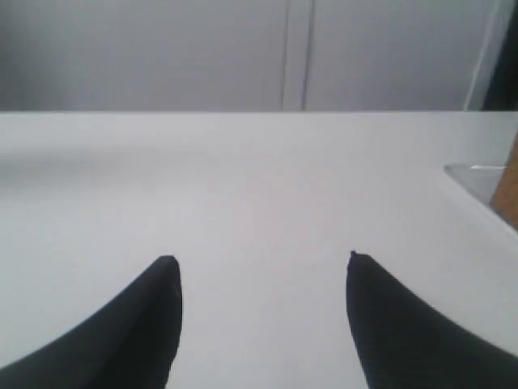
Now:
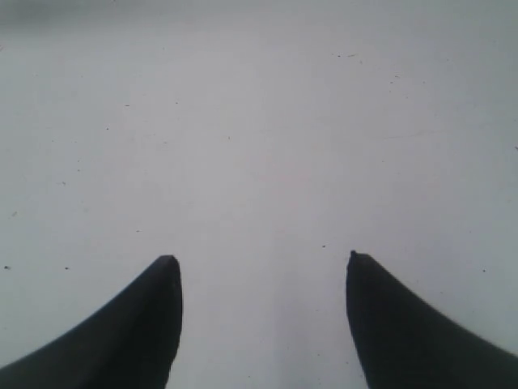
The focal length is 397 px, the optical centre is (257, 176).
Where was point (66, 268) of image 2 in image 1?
out of view
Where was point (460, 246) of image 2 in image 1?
out of view
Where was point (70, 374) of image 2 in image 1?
on the gripper
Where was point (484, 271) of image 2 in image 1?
out of view
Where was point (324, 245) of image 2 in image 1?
out of view
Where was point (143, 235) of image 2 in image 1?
out of view
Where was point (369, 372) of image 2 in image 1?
on the gripper
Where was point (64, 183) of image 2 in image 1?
out of view
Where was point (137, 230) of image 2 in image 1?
out of view
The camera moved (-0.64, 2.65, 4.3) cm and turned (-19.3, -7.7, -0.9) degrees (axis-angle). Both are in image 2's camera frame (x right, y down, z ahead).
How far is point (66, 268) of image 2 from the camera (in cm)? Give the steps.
In image 1: out of view, so can't triangulate
Depth by eye ≈ 25.9 cm
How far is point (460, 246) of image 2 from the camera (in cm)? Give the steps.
In image 1: out of view, so can't triangulate
Depth by eye ≈ 25.8 cm
